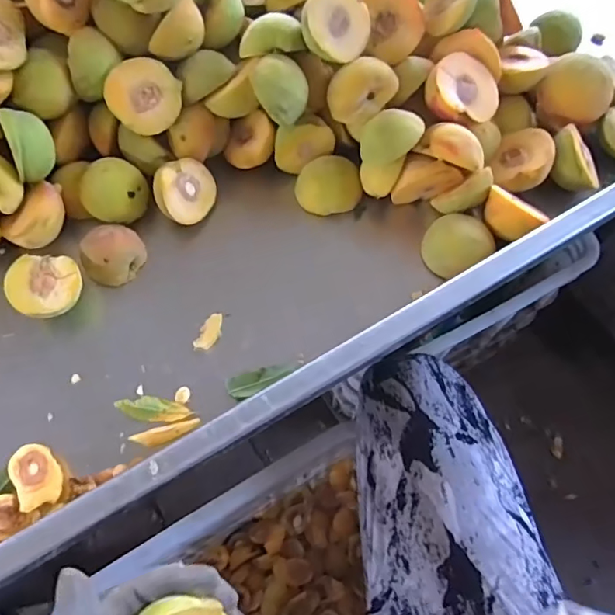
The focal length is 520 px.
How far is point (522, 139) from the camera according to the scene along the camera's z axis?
1.588 ft

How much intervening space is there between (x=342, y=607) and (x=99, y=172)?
1.674 feet

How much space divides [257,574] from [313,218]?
1.335ft

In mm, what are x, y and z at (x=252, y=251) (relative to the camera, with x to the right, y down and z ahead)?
(-50, -51, 484)

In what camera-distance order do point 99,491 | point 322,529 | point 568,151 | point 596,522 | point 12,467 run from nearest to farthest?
point 99,491, point 12,467, point 568,151, point 322,529, point 596,522

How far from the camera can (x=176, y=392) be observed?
1.381ft

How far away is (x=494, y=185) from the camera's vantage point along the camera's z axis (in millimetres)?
469

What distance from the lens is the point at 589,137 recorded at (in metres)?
0.496

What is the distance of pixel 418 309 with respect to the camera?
395mm

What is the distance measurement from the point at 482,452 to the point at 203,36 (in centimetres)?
43.1

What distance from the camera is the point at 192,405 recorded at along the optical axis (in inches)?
16.34

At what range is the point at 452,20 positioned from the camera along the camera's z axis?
451 millimetres

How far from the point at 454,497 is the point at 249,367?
0.194 meters

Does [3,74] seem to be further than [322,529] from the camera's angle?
No

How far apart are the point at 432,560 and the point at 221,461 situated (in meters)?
0.431

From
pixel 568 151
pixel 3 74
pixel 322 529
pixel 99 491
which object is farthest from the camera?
pixel 322 529

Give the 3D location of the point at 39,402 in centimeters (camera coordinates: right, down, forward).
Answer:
(-21.4, 7.6, 41.9)

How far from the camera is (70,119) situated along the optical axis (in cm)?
46.6

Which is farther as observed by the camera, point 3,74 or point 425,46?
point 425,46

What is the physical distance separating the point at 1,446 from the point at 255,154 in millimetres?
326

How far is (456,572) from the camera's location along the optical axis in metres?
0.399

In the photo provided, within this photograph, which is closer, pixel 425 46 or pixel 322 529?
pixel 425 46

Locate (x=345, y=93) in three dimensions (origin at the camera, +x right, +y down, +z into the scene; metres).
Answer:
(0.033, -0.183, 0.449)
